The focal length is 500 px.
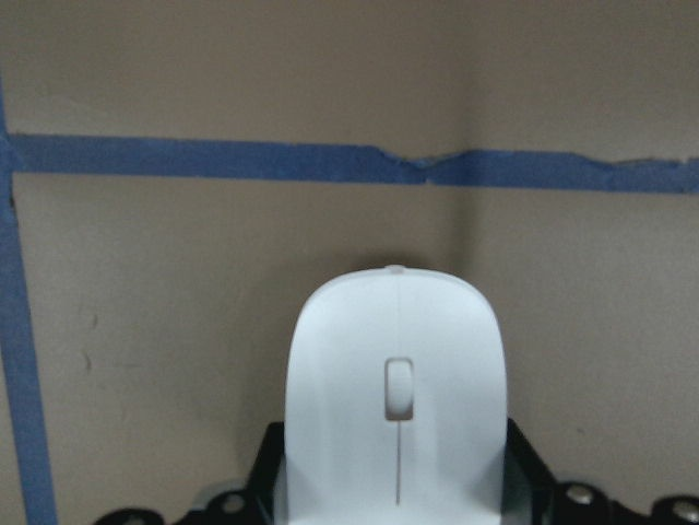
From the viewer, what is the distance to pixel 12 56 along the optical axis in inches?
5.04

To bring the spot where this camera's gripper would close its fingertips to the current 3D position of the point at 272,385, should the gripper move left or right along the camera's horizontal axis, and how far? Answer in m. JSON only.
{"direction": "left", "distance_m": 0.036}

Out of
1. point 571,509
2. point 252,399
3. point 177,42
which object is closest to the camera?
point 571,509

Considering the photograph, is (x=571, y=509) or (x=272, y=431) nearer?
(x=571, y=509)

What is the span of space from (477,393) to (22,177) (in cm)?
13.5

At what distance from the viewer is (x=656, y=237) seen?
0.144 m

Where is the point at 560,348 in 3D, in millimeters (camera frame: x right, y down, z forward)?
(62, 27, 153)

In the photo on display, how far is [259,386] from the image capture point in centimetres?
15.4

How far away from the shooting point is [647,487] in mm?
166

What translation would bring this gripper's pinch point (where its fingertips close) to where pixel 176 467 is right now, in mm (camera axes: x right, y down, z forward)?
(-68, 6, 1)

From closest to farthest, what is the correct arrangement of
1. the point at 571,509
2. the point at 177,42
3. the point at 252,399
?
the point at 571,509, the point at 177,42, the point at 252,399

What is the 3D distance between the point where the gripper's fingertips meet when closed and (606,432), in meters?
0.069

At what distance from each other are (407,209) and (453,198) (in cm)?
1.3

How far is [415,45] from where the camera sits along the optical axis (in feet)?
0.425

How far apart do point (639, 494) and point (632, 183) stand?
0.104 m

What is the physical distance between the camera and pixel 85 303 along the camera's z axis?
0.477 ft

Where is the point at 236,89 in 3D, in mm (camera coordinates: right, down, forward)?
(-31, -44, 131)

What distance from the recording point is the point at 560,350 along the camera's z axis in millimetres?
153

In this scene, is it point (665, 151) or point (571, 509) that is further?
point (665, 151)

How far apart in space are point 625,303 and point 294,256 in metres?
0.098

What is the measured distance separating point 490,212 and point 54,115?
120 millimetres

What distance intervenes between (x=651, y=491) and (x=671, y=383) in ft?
0.131

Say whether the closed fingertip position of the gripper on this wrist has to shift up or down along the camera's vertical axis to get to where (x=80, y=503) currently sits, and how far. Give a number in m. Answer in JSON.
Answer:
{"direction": "down", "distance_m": 0.019}

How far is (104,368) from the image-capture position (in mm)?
151

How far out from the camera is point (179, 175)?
137 millimetres

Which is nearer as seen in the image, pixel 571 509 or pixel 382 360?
pixel 571 509

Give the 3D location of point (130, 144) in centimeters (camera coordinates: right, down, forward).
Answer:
(-6.0, -3.0, 13.4)
